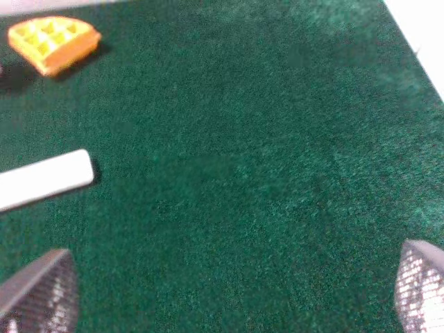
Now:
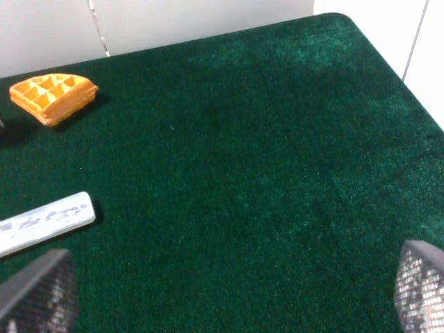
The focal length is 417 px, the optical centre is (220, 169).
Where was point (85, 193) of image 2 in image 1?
[84, 151]
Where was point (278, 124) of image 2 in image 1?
[284, 92]
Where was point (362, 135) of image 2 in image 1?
[369, 111]
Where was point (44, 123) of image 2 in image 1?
[44, 71]
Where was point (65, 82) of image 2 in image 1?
[67, 27]
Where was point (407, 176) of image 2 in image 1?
[409, 158]
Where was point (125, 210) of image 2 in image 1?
[123, 171]
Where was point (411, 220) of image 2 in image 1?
[407, 204]
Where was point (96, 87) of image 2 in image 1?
[98, 36]
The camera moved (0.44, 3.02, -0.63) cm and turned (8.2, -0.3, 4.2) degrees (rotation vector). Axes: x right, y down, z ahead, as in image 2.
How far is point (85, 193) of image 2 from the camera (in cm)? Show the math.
Same point in image 1: (84, 151)
Lens distortion: small
Without the rotation = (84, 151) rotated by (-8.2, 0.3, -4.2) degrees = (87, 221)
Parallax in y = 221 − 193 = 28 px
Pixels from centre = 221 − 169 = 52 px
Depth = (focal length × move down − pixels from centre × move ahead) ÷ parallax = (417 × 3.02 − 52 × (-0.63)) ÷ 28 = (1259.34 − (-32.76)) ÷ 28 = 1292.1 ÷ 28 = 46.1 cm
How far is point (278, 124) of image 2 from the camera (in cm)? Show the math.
Same point in image 1: (284, 92)
Lens distortion: small
Without the rotation = (284, 92) rotated by (-8.2, 0.3, -4.2) degrees = (282, 148)
Parallax in y = 148 − 124 = 24 px
Pixels from centre = 148 − 169 = -21 px
Depth = (focal length × move down − pixels from centre × move ahead) ÷ parallax = (417 × 3.02 − (-21) × (-0.63)) ÷ 24 = (1259.34 − 13.23) ÷ 24 = 1246.11 ÷ 24 = 51.9 cm
